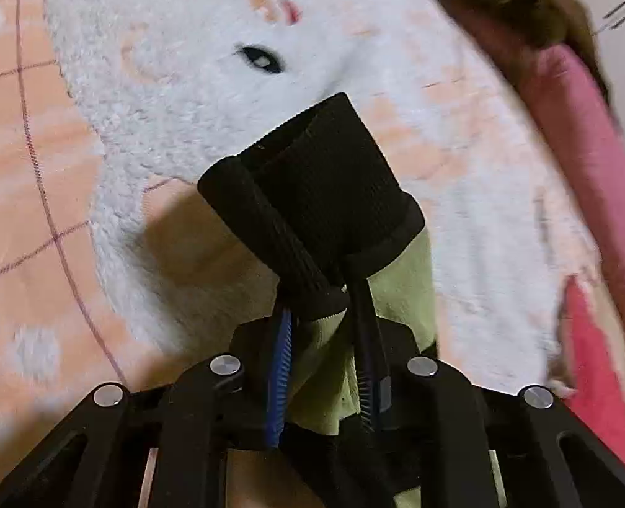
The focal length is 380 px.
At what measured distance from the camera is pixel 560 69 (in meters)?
0.61

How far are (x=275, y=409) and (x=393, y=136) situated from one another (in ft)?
0.78

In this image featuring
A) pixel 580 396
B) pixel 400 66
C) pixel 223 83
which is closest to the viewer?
pixel 223 83

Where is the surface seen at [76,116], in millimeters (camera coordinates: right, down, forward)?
(-97, -53, 127)

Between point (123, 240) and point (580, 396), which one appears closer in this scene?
point (123, 240)

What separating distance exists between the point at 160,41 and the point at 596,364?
48.2 centimetres

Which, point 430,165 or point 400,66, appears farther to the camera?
point 400,66

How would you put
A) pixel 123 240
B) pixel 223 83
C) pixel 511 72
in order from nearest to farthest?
1. pixel 123 240
2. pixel 223 83
3. pixel 511 72

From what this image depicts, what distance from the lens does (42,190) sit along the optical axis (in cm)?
11.1

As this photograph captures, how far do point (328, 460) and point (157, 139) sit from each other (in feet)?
0.46

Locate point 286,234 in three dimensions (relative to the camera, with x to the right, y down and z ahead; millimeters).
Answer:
(-7, -5, 96)

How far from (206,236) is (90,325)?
5.9 centimetres

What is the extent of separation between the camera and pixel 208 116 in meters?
0.17

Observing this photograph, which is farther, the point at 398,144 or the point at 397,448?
the point at 398,144

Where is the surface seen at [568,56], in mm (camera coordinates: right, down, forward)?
(562, -409, 608)

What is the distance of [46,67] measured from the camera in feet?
0.40

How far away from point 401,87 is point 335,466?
0.986 ft

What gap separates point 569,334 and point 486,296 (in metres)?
0.12

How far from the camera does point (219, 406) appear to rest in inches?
2.70

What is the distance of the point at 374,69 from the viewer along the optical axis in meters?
0.29

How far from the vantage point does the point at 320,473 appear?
11.0 cm

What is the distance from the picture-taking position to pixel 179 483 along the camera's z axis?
0.05 meters

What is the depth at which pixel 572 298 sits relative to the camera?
1.122 feet
